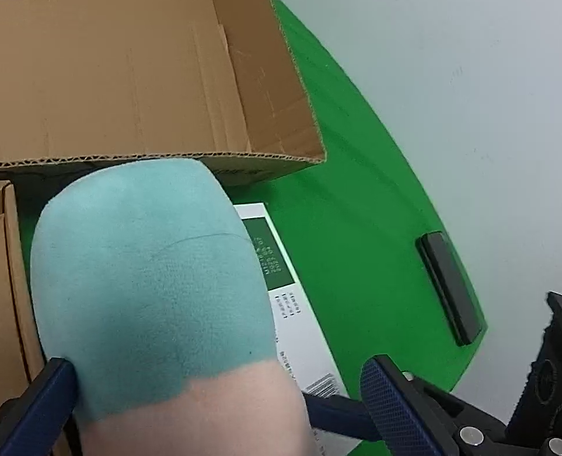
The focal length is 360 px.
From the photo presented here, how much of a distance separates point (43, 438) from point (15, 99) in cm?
20.9

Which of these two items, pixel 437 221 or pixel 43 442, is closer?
pixel 43 442

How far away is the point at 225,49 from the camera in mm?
311

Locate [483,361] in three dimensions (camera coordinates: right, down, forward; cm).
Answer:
(39.5, 23.6, 57.0)

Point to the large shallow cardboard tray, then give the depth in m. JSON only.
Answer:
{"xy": [31, 45], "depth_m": 0.187}

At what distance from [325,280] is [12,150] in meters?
0.262

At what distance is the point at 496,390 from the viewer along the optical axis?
0.546m

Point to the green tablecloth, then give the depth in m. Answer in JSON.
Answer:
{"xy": [365, 225], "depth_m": 0.398}

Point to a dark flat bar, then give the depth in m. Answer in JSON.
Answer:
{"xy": [449, 287], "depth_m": 0.428}

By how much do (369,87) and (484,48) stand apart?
267 mm

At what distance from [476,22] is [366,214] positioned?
47.4cm

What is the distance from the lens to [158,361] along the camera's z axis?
0.096 meters

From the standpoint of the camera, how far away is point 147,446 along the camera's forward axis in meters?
0.086

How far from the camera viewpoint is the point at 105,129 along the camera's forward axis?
217 millimetres

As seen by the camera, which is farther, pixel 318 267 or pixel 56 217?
pixel 318 267

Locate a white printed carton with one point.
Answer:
(293, 319)

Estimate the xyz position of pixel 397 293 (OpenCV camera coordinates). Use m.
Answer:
(0.130, 0.069, 0.378)

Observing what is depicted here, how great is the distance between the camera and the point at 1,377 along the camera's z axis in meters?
0.113

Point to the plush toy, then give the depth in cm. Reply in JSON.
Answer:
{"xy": [159, 319], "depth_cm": 9.8}

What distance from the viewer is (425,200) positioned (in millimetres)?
589

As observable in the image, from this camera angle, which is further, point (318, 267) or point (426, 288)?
point (426, 288)

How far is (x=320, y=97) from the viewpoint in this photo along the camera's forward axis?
1.682ft
